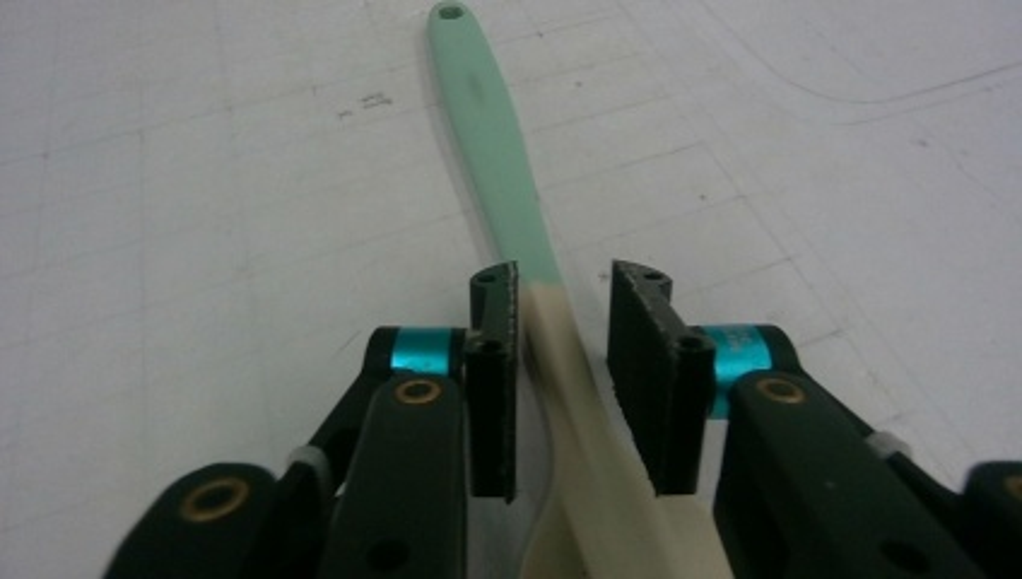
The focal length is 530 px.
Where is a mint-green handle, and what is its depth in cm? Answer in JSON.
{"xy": [473, 90], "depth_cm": 14.1}
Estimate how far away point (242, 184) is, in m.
0.130
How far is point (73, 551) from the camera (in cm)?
9.0
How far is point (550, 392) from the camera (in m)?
0.098
